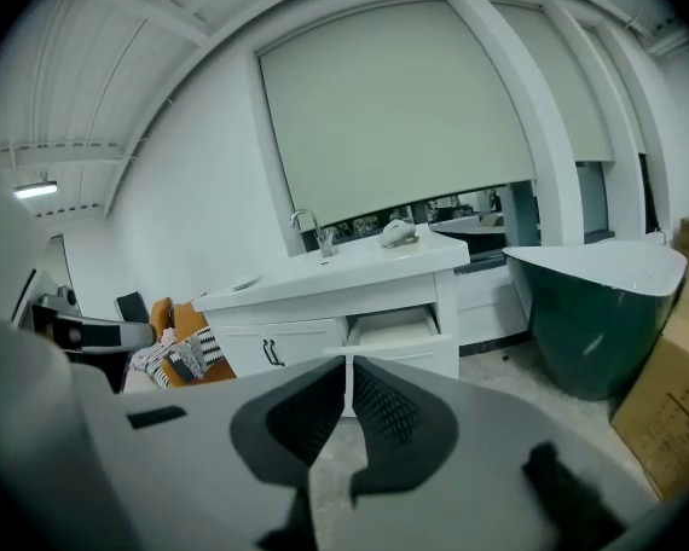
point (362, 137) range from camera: 93 cm.
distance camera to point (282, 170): 112 cm.
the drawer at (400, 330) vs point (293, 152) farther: Point (293, 152).
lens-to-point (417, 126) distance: 83 cm.
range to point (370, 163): 97 cm.
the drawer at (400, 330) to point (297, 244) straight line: 89 cm.
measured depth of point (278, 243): 106 cm.
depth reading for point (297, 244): 118 cm.
